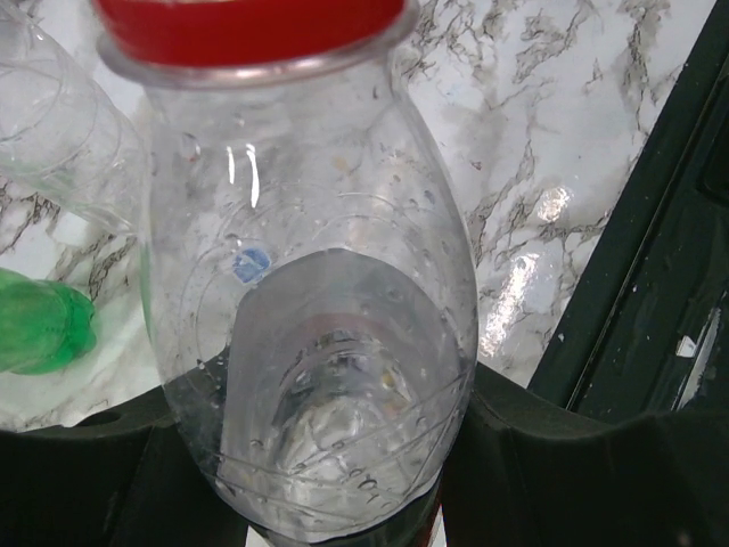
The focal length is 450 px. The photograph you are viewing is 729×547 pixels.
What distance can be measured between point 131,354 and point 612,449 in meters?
0.331

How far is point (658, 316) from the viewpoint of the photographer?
1.079 feet

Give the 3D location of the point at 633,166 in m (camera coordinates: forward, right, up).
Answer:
(0.349, 0.211, 0.089)

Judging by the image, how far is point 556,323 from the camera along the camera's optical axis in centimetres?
32.5

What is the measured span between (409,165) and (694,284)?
0.769 feet

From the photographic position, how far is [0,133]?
0.596 feet

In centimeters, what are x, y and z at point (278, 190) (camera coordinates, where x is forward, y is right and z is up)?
(35.9, -7.2, 7.1)

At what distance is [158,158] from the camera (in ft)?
1.149

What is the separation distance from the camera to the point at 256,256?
0.345m

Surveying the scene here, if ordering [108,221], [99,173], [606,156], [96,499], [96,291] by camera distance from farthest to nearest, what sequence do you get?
[606,156] > [96,291] > [108,221] > [99,173] > [96,499]

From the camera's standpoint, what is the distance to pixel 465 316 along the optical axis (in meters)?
0.331

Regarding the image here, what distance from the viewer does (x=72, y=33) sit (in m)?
0.357

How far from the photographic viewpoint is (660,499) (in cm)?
3.5

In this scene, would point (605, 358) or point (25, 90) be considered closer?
point (25, 90)

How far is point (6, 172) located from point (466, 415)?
9.14 inches

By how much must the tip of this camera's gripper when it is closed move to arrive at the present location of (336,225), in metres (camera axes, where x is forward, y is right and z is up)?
(0.214, -0.019, 0.062)

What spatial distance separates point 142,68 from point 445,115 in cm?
25.1

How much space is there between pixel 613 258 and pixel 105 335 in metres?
0.378

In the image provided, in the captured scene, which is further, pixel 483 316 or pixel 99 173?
pixel 483 316

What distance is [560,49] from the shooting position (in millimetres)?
367

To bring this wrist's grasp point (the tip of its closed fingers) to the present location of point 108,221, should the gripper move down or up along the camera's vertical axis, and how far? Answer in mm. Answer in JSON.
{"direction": "up", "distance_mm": 56}

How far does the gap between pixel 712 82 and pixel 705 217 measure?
120 millimetres

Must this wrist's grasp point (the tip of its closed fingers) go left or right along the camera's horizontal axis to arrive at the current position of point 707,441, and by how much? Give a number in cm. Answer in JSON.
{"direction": "right", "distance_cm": 3.2}

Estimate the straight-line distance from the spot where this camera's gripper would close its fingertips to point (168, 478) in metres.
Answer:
0.083

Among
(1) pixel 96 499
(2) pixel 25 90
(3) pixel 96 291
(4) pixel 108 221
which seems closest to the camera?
(1) pixel 96 499

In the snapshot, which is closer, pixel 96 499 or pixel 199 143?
pixel 96 499

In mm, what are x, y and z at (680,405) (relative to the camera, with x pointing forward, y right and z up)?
(314, 223, -90)
